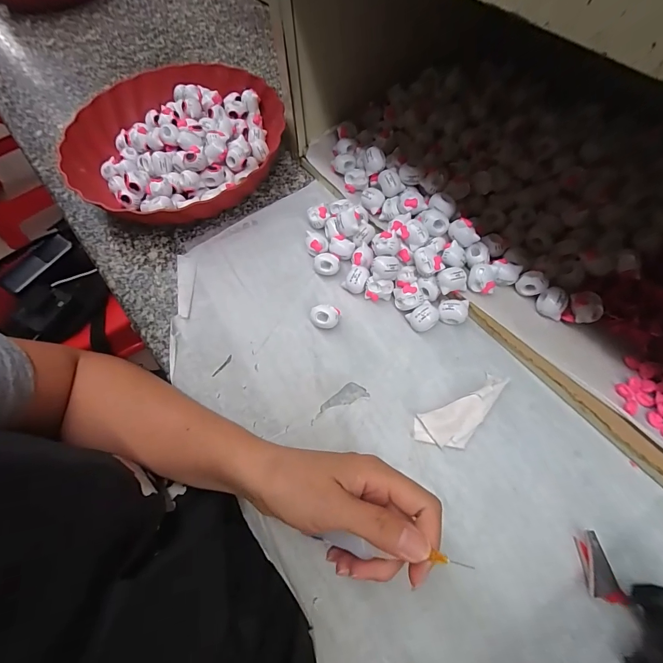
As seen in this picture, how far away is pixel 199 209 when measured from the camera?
13.83 inches

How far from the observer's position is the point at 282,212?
390 millimetres

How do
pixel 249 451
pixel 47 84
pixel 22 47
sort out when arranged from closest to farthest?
pixel 249 451 → pixel 47 84 → pixel 22 47

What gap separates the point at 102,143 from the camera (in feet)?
1.389

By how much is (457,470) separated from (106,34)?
84.4cm

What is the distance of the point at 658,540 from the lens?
25.3 cm

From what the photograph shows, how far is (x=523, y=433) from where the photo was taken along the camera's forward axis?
0.282 m

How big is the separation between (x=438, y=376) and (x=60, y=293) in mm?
670

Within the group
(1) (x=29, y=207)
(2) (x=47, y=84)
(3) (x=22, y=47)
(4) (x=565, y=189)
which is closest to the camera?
(4) (x=565, y=189)

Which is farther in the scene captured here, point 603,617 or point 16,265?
point 16,265

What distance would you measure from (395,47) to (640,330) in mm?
324

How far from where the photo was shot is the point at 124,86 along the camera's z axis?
43.1 cm

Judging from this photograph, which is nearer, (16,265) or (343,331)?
(343,331)

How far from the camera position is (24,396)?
23.9 centimetres

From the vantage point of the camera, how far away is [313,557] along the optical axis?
255mm

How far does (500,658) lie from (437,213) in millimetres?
314

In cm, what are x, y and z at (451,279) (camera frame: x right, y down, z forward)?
(10.2, -4.5, 30.7)

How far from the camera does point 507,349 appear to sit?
0.304 metres

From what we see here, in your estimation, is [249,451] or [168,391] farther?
[168,391]

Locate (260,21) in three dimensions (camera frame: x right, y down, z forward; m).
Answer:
(-0.119, -0.523, 0.579)

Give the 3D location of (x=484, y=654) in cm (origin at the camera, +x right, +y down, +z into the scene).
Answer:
(9.4, 19.8, 23.2)

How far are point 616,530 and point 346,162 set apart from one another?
384 mm

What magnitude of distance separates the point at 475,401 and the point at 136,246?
1.212 feet
